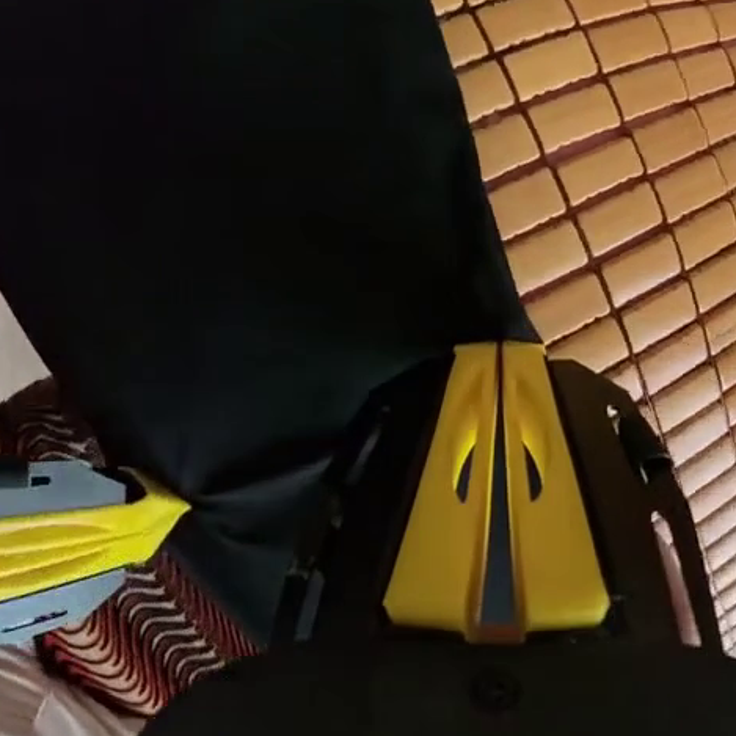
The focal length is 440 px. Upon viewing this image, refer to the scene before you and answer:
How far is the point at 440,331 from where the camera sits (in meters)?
0.170

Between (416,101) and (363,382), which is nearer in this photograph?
(416,101)

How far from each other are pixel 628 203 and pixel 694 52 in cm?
9.0

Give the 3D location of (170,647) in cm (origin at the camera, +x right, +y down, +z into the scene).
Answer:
(-16.9, 21.3, 30.0)

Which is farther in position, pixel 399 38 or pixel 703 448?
pixel 703 448

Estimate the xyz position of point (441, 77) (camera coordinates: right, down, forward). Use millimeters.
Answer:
(22, -108, 142)

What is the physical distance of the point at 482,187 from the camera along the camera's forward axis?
0.503ft

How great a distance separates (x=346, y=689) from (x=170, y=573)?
33.5cm

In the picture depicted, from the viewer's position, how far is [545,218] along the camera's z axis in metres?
0.161

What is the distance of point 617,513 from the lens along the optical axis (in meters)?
0.064

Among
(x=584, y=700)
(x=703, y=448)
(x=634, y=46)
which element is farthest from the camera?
(x=703, y=448)

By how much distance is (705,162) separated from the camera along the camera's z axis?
146 mm

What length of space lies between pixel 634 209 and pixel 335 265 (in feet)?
0.421

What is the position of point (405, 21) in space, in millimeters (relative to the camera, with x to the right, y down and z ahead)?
(6, -130, 136)

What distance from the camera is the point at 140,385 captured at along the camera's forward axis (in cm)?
18.6

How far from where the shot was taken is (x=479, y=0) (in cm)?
13.7

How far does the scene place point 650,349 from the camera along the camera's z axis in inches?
6.76

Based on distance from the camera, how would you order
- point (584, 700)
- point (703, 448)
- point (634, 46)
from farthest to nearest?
point (703, 448) → point (634, 46) → point (584, 700)

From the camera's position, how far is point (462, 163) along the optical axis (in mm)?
151

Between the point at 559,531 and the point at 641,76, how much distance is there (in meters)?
0.191

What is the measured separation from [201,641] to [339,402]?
284 millimetres

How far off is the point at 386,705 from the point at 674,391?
19.8cm

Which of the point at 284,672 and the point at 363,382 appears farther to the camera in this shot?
the point at 363,382
